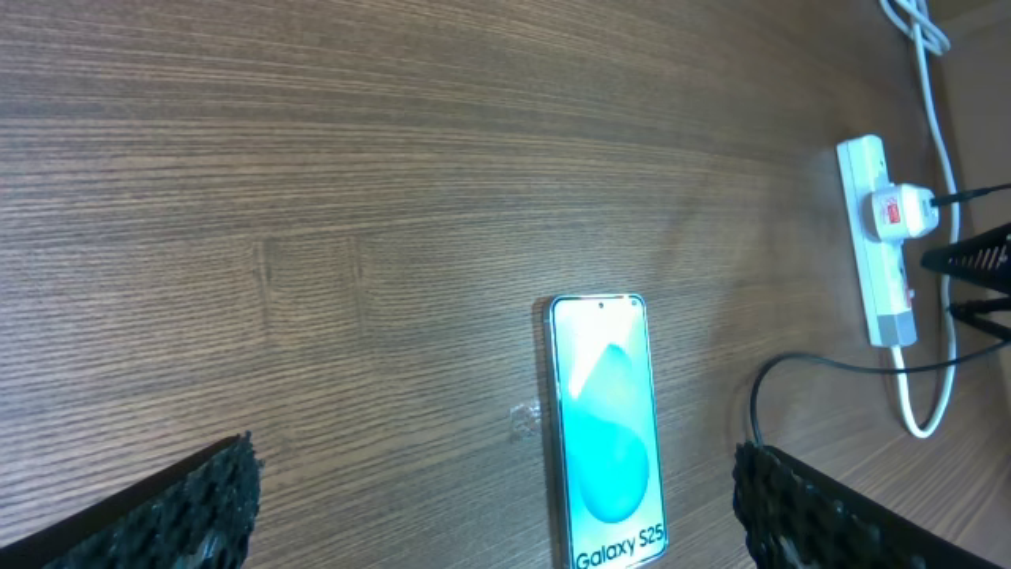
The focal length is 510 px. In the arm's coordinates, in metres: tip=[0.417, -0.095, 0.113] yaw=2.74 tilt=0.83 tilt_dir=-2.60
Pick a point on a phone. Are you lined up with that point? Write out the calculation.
Phone: pixel (597, 334)
Going straight down, the gripper lands at: (327, 420)
Offset right in the picture: about 0.137 m
Offset up in the picture: about 0.042 m
Picture right, in the arm's axes = (cos(yaw), sin(yaw)) = (cos(2.74), sin(2.74)) = (-0.920, 0.391)
Picture up, in the arm's axes = (-sin(yaw), cos(yaw)) = (-0.391, -0.920)
Move = offset right * picture right + offset up * picture up = 0.137 * (-0.920, 0.391) + 0.042 * (-0.391, -0.920) = (-0.142, 0.015) m
Target = tip + move = (0.417, -0.095) + (-0.142, 0.015) = (0.275, -0.080) m
Distance to move = sqrt((-0.142)^2 + 0.015^2) = 0.143 m
Lined up (within 0.02 m)? 0.143 >= 0.02, so no
